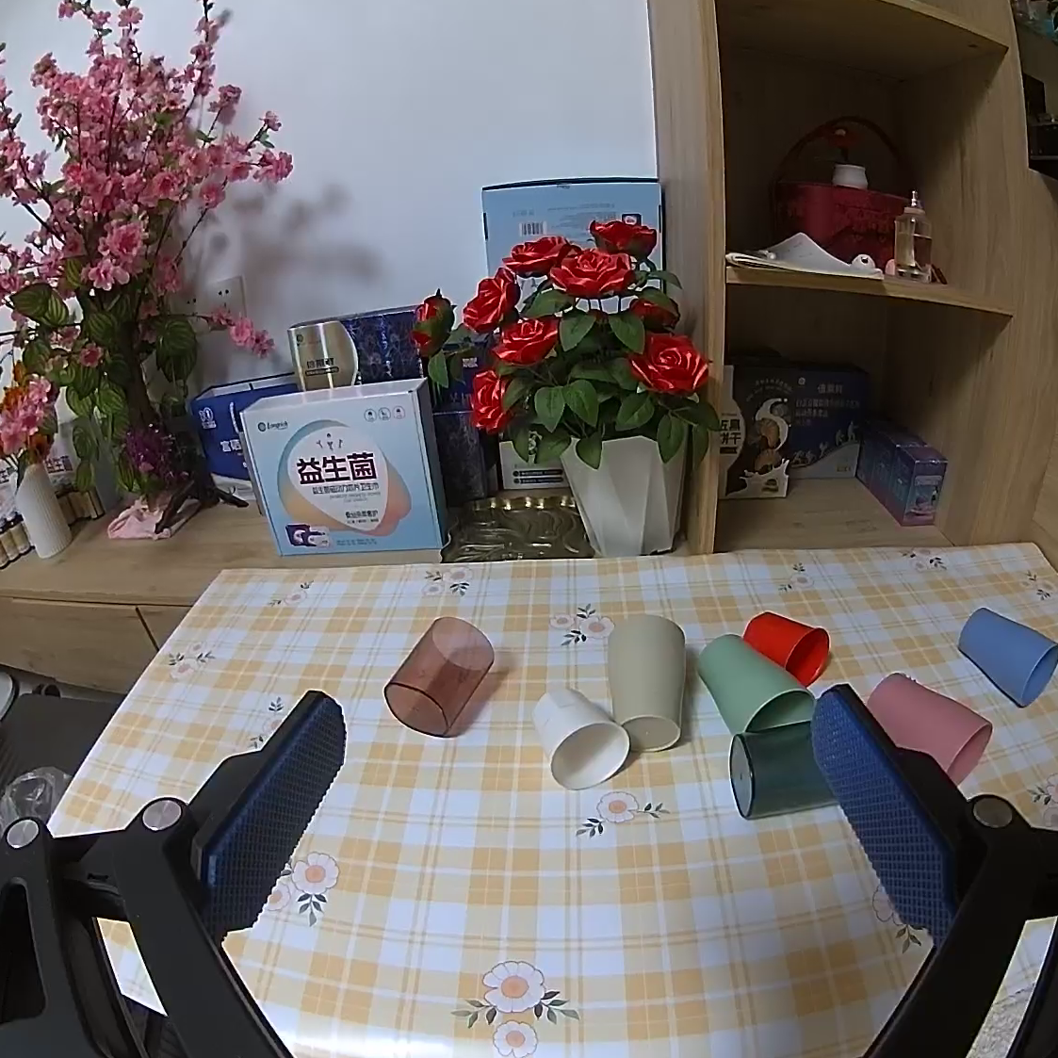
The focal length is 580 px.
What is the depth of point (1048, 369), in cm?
59.3
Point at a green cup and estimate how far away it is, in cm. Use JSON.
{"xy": [758, 696], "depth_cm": 42.6}
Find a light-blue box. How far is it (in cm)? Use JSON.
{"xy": [345, 471], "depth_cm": 77.5}
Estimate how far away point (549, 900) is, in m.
0.343
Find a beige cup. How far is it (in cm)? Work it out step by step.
Location: (643, 654)
Edges: (609, 683), (684, 683)
Apparent size = 684 - 609 = 75 px
Actual size ≈ 6.4 cm
Depth = focal length · actual size / apparent size = 580 · 6.4 / 75 = 49.5 cm
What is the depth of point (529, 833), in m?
0.395
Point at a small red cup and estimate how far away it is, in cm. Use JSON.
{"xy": [795, 645], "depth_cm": 48.5}
